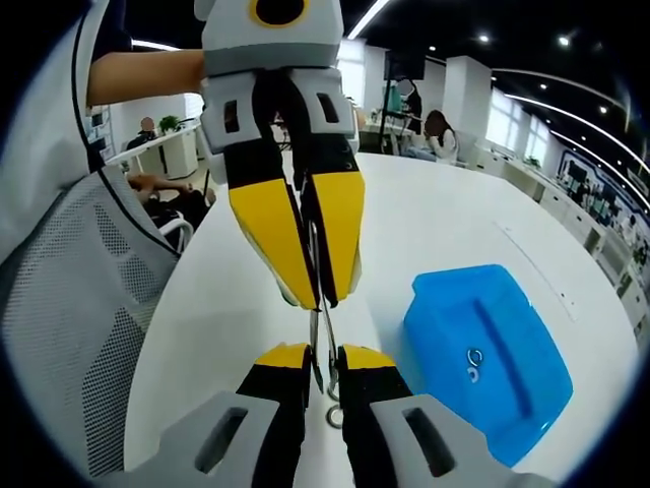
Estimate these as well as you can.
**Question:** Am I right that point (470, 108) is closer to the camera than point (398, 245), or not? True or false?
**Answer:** False.

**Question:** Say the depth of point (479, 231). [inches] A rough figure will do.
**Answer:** ~13in.

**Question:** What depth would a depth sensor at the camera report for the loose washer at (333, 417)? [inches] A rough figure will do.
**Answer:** ~5in.

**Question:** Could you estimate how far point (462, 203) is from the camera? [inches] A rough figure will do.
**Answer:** ~17in.

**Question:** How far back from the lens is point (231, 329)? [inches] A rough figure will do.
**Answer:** ~7in.

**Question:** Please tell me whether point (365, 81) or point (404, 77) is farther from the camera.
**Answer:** Point (365, 81).

